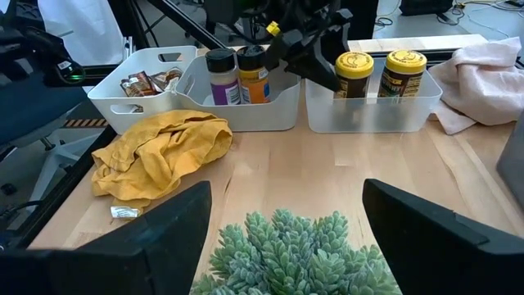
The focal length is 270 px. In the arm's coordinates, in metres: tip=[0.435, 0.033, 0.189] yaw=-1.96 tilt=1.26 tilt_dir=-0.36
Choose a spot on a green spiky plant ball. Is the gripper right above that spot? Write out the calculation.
Green spiky plant ball: at (293, 257)
Spot straight below the gripper: (290, 260)
Offset right in the picture: about 0.002 m
Offset up in the picture: about 0.002 m
Picture right, in the arm's axes = (cos(yaw), sin(yaw)) = (cos(-1.96), sin(-1.96)) = (-0.379, -0.925)
Picture up, in the arm's axes = (-sin(yaw), cos(yaw)) = (0.925, -0.379)
Move = offset right * picture right + offset up * picture up = 0.002 * (-0.379, -0.925) + 0.002 * (0.925, -0.379) = (0.001, -0.003) m
New position = tip + move = (0.435, 0.033) + (0.001, -0.003) = (0.436, 0.030) m
Distance to move = sqrt(0.001^2 + (-0.003)^2) = 0.003 m
Lined up (within 0.02 m)? 0.003 < 0.02, so yes
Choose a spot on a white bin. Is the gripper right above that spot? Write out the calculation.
White bin: at (113, 103)
Spot straight below the gripper: (290, 260)
Offset right in the picture: about -0.257 m
Offset up in the picture: about 0.303 m
Picture right, in the arm's axes = (cos(yaw), sin(yaw)) = (cos(-1.96), sin(-1.96)) = (-0.379, -0.925)
Picture up, in the arm's axes = (-sin(yaw), cos(yaw)) = (0.925, -0.379)
Move = offset right * picture right + offset up * picture up = -0.257 * (-0.379, -0.925) + 0.303 * (0.925, -0.379) = (0.378, 0.123) m
New position = tip + move = (0.435, 0.033) + (0.378, 0.123) = (0.813, 0.156) m
Distance to move = sqrt(0.378^2 + 0.123^2) = 0.398 m
Lined up (within 0.02 m)? 0.398 >= 0.02, so no
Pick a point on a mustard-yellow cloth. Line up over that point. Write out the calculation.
Mustard-yellow cloth: at (178, 139)
Spot straight below the gripper: (290, 260)
Offset right in the picture: about -0.136 m
Offset up in the picture: about 0.224 m
Picture right, in the arm's axes = (cos(yaw), sin(yaw)) = (cos(-1.96), sin(-1.96)) = (-0.379, -0.925)
Picture up, in the arm's axes = (-sin(yaw), cos(yaw)) = (0.925, -0.379)
Move = offset right * picture right + offset up * picture up = -0.136 * (-0.379, -0.925) + 0.224 * (0.925, -0.379) = (0.259, 0.041) m
New position = tip + move = (0.435, 0.033) + (0.259, 0.041) = (0.694, 0.074) m
Distance to move = sqrt(0.259^2 + 0.041^2) = 0.262 m
Lined up already (within 0.02 m)? 0.262 >= 0.02, so no
